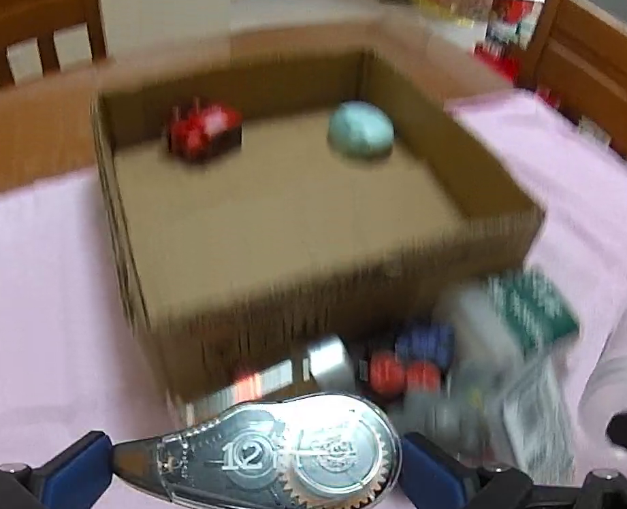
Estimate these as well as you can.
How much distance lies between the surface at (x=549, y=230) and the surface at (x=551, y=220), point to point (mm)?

16 millimetres

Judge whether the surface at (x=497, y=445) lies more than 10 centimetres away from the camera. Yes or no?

yes

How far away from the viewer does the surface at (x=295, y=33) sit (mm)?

636 millimetres

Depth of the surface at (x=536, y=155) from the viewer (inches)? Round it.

18 inches

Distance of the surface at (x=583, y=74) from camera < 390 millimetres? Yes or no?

no

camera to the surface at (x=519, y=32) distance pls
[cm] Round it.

172 centimetres

